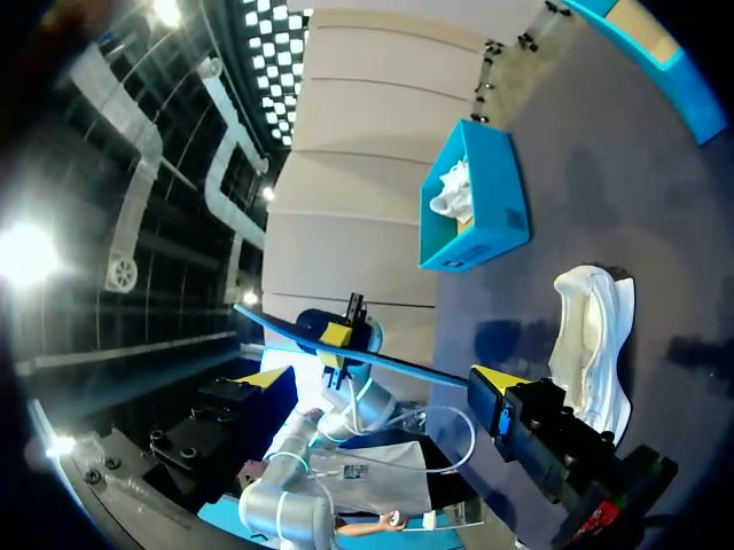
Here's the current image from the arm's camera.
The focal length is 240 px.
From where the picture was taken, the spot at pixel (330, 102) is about 1.83 metres away.
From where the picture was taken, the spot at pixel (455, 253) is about 0.57 metres away.
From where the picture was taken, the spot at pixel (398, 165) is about 2.14 metres away.
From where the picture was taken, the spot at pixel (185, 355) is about 3.73 metres away.
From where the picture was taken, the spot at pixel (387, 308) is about 2.01 metres away.
